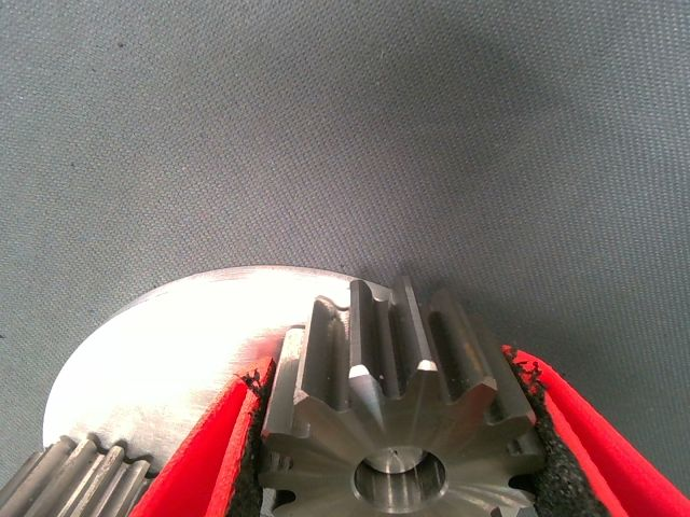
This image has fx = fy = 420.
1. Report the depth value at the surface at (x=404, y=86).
0.083 metres.
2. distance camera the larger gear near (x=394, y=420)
0.068 metres.
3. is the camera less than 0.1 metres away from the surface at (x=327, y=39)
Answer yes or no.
Yes.
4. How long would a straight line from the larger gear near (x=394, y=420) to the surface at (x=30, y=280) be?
0.095 metres.
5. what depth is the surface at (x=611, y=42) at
0.079 metres.
